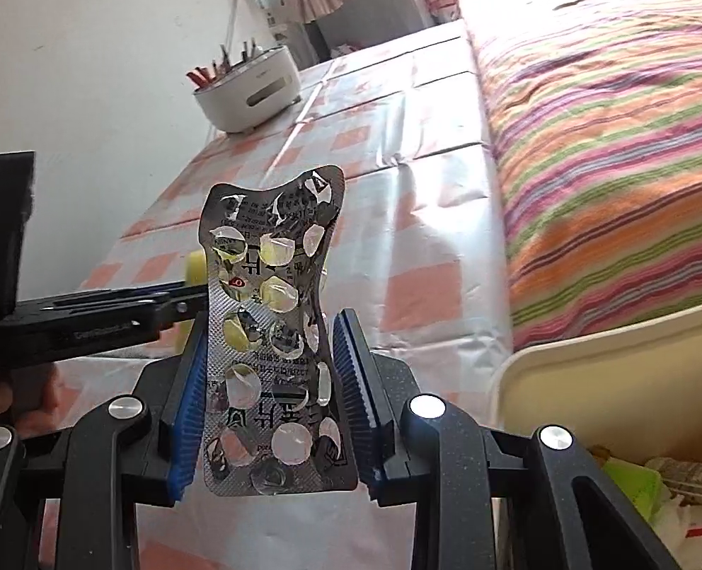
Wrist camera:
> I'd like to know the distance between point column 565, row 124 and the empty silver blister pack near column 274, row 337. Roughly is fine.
39cm
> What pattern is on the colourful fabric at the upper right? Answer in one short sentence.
It has multicoloured stripes.
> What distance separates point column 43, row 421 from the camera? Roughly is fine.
18cm
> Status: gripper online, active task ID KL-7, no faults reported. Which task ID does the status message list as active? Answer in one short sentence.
The active task ID is KL-7.
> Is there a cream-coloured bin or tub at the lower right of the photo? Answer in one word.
Yes
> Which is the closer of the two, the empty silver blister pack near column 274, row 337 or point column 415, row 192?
The empty silver blister pack near column 274, row 337
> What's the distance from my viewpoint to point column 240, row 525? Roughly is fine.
21cm
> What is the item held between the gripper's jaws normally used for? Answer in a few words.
Packaging pills or tablets
